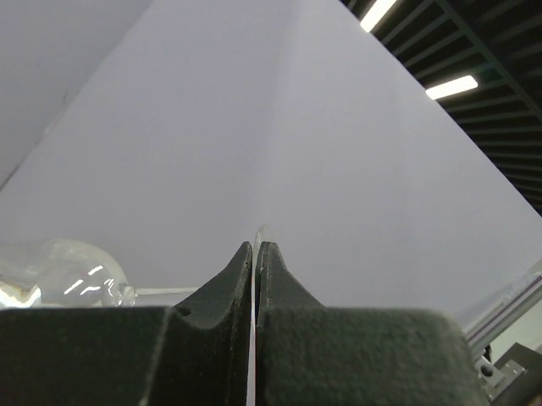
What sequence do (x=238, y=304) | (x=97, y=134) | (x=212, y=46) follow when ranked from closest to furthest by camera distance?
1. (x=238, y=304)
2. (x=212, y=46)
3. (x=97, y=134)

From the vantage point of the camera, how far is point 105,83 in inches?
27.83

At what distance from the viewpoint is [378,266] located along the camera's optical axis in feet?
2.479

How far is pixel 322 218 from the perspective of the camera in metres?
0.741

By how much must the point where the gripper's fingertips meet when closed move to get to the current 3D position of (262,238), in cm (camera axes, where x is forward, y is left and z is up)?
(60.6, 2.0, -5.3)

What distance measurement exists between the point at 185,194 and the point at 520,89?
2397 mm

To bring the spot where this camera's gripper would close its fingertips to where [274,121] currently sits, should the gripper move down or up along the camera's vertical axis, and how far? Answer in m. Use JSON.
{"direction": "up", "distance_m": 0.202}

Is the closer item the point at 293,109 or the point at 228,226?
the point at 293,109

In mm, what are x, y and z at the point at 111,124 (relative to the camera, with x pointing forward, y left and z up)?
(722, 357, 181)

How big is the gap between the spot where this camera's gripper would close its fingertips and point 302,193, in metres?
0.589

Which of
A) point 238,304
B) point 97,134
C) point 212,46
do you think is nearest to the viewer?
point 238,304

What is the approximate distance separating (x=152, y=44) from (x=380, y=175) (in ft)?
1.824

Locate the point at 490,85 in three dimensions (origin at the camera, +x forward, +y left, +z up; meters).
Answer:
(2.336, -1.541, 0.872)

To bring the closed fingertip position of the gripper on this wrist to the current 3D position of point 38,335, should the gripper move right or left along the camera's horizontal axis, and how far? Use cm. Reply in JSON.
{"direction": "left", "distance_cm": 1.6}

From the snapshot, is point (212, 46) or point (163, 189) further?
point (163, 189)

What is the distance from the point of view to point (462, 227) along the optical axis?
73.1 centimetres

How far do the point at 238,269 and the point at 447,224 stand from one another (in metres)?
0.740

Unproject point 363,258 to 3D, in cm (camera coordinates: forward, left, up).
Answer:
(75.4, -20.3, -11.6)

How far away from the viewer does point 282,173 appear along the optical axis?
2.383 feet

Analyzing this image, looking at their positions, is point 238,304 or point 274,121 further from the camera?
point 274,121

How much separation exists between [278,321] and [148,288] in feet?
2.737

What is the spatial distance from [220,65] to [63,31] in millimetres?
280

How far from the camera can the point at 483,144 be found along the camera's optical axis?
2992 millimetres

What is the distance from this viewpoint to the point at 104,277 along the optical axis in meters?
0.785

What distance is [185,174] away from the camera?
2.414 ft

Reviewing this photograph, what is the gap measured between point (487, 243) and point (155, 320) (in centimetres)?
85.8

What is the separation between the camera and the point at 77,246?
77.6 centimetres
